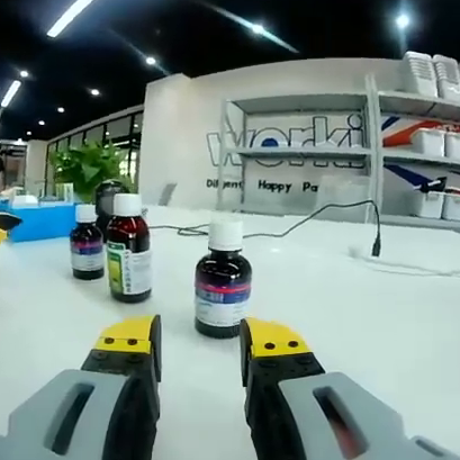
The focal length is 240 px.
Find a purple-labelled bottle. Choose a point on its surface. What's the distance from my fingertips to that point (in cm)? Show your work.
Where the fingertips would meet: pixel (229, 301), depth: about 12.8 cm
Purple-labelled bottle: pixel (223, 282), depth: about 17.8 cm
Ahead = object depth - fingertip depth = 17.8 - 12.8 = 5.0 cm
Right of the fingertips: about -0.1 cm
Down from the fingertips: about 0.5 cm
Distance = sqrt(ahead^2 + right^2 + down^2) = sqrt(5.0^2 + (-0.1)^2 + 0.5^2) = 5.0 cm
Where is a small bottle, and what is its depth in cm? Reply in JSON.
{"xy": [87, 245], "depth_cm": 28.2}
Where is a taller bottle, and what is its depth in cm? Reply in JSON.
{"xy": [128, 249], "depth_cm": 22.6}
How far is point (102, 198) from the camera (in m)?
0.474
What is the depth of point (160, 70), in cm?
312.7
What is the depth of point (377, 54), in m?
1.727
